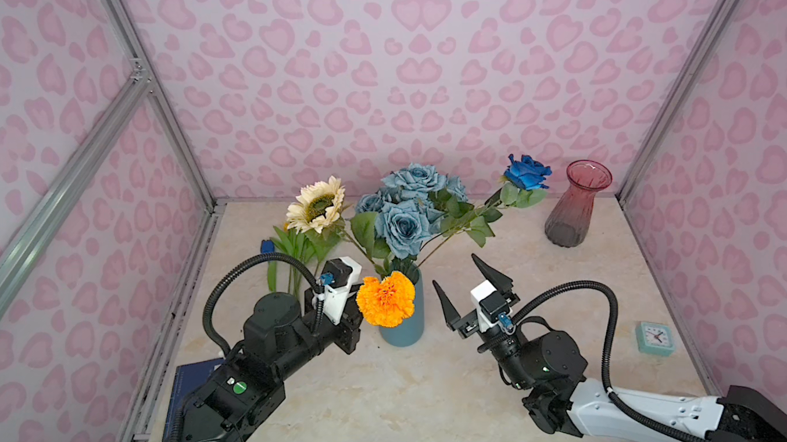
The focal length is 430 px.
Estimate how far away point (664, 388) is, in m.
0.892
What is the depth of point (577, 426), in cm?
59.8
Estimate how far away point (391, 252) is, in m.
0.695
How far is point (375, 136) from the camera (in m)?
1.113
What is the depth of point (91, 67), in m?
0.804
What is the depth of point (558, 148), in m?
1.154
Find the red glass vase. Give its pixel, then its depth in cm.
(568, 224), 107.0 cm
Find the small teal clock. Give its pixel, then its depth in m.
(656, 338), 0.933 m
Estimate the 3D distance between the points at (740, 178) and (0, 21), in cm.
130.4
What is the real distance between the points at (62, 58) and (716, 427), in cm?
107.4
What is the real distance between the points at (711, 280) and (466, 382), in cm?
59.5
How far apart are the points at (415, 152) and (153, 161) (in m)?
0.633
